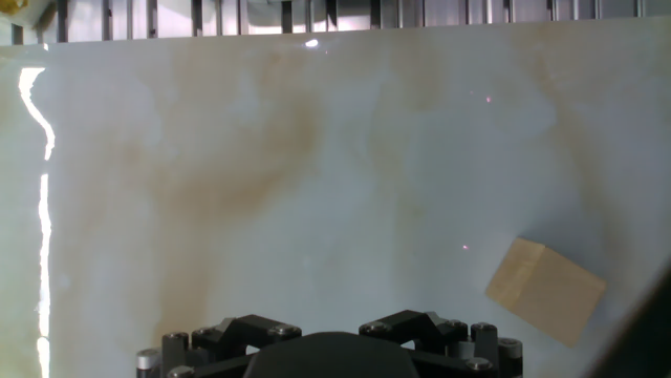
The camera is 0.42 m above the table.
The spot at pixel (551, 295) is 0.06 m above the table.
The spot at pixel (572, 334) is 0.06 m above the table.
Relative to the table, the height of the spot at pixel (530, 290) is 0.06 m.
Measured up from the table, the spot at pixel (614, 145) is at 0.00 m.
